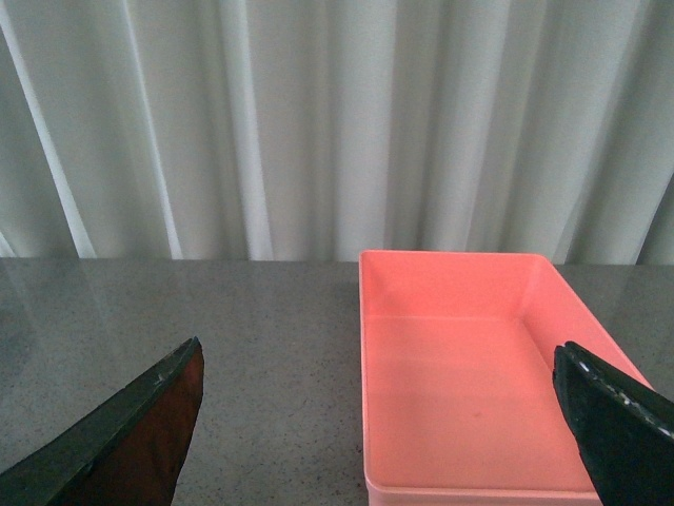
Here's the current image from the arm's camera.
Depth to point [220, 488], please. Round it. approximately 38 centimeters
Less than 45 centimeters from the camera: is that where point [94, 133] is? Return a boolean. false
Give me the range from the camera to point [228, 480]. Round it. approximately 38 centimeters
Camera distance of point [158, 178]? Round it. approximately 67 centimeters
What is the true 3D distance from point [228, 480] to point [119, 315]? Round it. approximately 33 centimeters
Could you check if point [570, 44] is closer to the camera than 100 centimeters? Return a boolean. true
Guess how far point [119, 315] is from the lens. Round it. approximately 60 centimeters
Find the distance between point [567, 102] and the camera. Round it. approximately 60 centimeters
